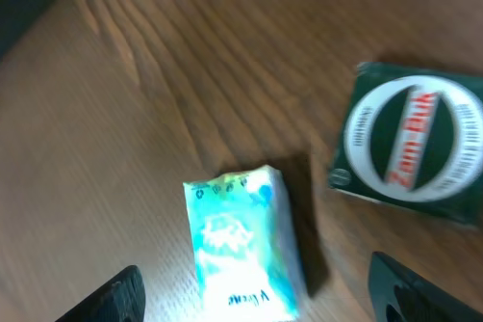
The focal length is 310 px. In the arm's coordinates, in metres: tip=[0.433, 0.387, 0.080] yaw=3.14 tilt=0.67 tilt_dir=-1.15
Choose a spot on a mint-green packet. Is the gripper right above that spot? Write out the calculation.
Mint-green packet: at (245, 254)
Spot straight below the gripper: (282, 265)
Error right in the picture ≈ -0.016 m
Error up in the picture ≈ 0.005 m
Picture right, in the arm's axes = (cos(yaw), sin(yaw)) = (cos(3.14), sin(3.14)) = (-1.000, 0.002)
Picture up, in the arm's axes = (-sin(yaw), cos(yaw)) = (-0.002, -1.000)
Move = error right × picture right + error up × picture up = -0.016 × (-1.000, 0.002) + 0.005 × (-0.002, -1.000) = (0.016, -0.005) m
Goal = tip + move = (0.433, 0.387) + (0.016, -0.005) = (0.449, 0.382) m
Length of the move = √(0.016² + (-0.005)²) = 0.017 m
Lined up (within 0.02 m)? 0.017 < 0.02, so yes
